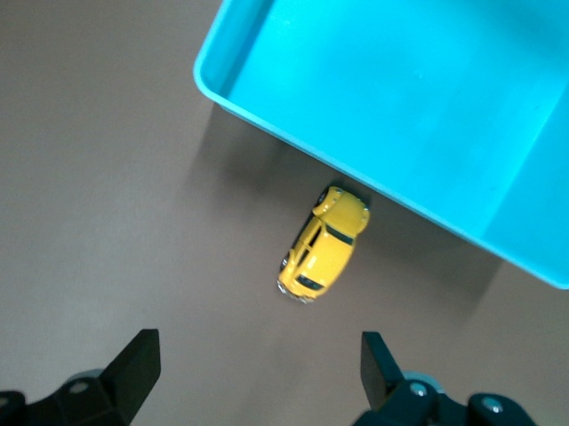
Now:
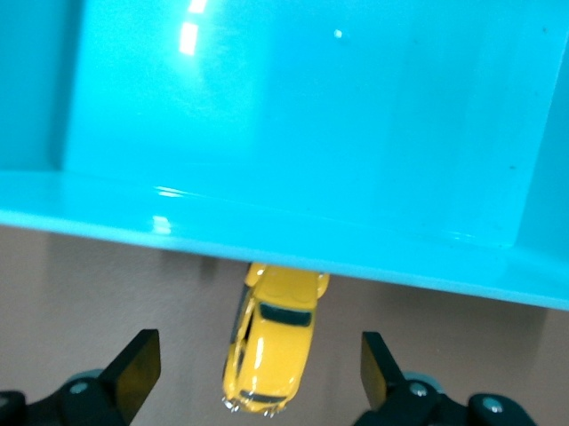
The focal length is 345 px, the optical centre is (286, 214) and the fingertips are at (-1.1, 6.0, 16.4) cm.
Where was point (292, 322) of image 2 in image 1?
[343, 240]
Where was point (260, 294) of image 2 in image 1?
[326, 218]
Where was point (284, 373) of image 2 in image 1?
[330, 270]
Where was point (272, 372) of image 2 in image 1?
[323, 267]
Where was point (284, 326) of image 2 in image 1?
[338, 240]
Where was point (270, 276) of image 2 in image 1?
[335, 209]
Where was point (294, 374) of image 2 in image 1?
[335, 274]
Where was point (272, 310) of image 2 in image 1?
[332, 229]
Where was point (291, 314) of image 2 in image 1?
[342, 236]
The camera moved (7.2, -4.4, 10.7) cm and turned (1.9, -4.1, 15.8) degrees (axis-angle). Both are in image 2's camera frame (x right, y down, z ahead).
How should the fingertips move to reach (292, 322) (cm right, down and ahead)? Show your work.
Match in image 1: (343, 240)
Lens distortion: small
Corrected for the turn = (343, 240) rotated by (-1.9, 4.1, -15.8) degrees = (375, 232)
Shift in y = 232 − 322 = -90 px
Pixels from centre = 232 − 214 = 18 px
Depth = (focal length × move down − pixels from centre × move ahead) ÷ shift = (345 × (-4.4) − 18 × 10.7) ÷ (-90) = (-1518 − 192.6) ÷ (-90) = -1710.6 ÷ (-90) = 19.0 cm
Right of the camera = (x − centre x) × depth ÷ focal length = (292 − 286) × 19.0 ÷ 345 = 0.3 cm
Down from the camera = (y − centre y) × depth ÷ focal length = (322 − 214) × 19.0 ÷ 345 = 5.9 cm
Offset = (right, down, depth) − fingertips = (0.3, 5.9, 19.0) − (-1.1, 6.0, 16.4) = (1.4, -0.1, 2.6) cm
Would closing now pinch that exact spot? no
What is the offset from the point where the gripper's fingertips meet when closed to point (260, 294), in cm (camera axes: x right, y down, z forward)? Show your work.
Match in image 1: (326, 218)
Lens distortion: small
Corrected for the turn = (326, 218) rotated by (-1.9, 4.1, -15.8) degrees = (352, 215)
Shift in x = 352 − 260 = 92 px
Pixels from centre = 352 − 286 = 66 px
Depth = (focal length × move right − pixels from centre × move ahead) ÷ shift = (345 × 7.2 − 66 × 10.7) ÷ 92 = (2484 − 706.2) ÷ 92 = 1777.8 ÷ 92 = 19.3 cm
Right of the camera = (x − centre x) × depth ÷ focal length = (260 − 286) × 19.3 ÷ 345 = -1.5 cm
Down from the camera = (y − centre y) × depth ÷ focal length = (294 − 214) × 19.3 ÷ 345 = 4.5 cm
Offset = (right, down, depth) − fingertips = (-1.5, 4.5, 19.3) − (-1.1, 6.0, 16.4) = (-0.4, -1.5, 2.9) cm
Would closing now pinch that exact spot? no
